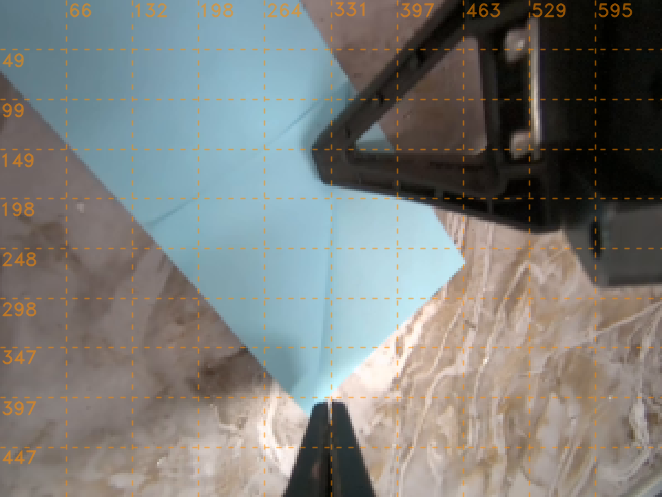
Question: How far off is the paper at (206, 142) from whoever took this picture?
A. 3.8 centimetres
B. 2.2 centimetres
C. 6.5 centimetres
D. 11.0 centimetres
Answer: D. 11.0 centimetres

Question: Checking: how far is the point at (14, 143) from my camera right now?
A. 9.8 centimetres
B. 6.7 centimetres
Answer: A. 9.8 centimetres

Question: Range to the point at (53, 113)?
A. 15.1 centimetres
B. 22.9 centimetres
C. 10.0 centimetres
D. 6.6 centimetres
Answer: C. 10.0 centimetres

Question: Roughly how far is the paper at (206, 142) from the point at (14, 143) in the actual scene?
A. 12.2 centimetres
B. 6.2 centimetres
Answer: B. 6.2 centimetres

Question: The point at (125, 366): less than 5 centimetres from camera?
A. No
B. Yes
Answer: A. No

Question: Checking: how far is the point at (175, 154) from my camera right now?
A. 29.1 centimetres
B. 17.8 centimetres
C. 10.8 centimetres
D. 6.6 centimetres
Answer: C. 10.8 centimetres

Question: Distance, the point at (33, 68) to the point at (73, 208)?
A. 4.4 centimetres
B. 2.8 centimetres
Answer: A. 4.4 centimetres

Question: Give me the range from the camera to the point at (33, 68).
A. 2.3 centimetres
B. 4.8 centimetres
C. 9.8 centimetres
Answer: C. 9.8 centimetres

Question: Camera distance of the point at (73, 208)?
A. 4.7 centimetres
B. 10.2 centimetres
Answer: B. 10.2 centimetres

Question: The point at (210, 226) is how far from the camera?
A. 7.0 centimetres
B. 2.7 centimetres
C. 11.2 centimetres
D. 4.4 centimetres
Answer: C. 11.2 centimetres

